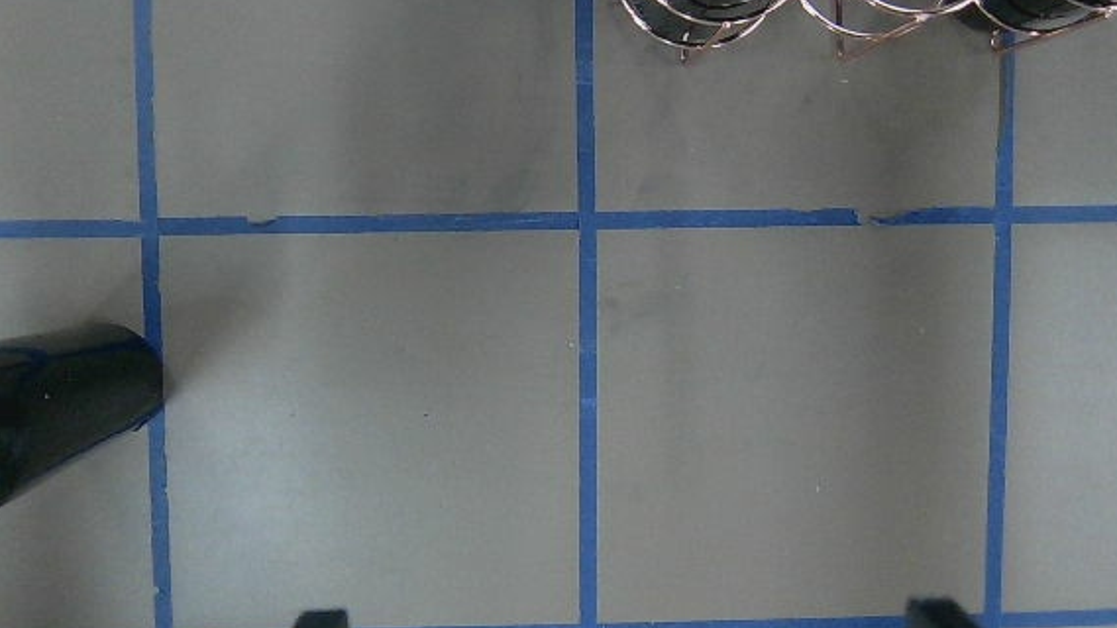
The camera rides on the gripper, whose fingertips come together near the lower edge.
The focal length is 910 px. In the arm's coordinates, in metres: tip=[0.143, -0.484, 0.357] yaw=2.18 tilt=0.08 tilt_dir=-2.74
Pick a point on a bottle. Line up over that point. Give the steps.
Bottle: at (14, 407)
Spot straight below the gripper: (567, 379)
Gap right in the picture ≈ -0.230 m
Gap up in the picture ≈ 0.011 m, ignoring height (the point only appears below the landing spot because of the viewpoint)
Picture right, in the arm's axes = (cos(yaw), sin(yaw)) = (cos(2.18), sin(2.18)) = (-0.572, 0.820)
Picture up, in the arm's axes = (-sin(yaw), cos(yaw)) = (-0.820, -0.572)
Move = gap right · picture right + gap up · picture up = -0.230 · (-0.572, 0.820) + 0.011 · (-0.820, -0.572) = (0.123, -0.195) m
Goal = tip + move = (0.143, -0.484) + (0.123, -0.195) = (0.266, -0.679) m
Distance to move = √(0.123² + (-0.195)²) = 0.231 m
Lined up to begin with (within 0.02 m)? 0.231 ≥ 0.02, so no
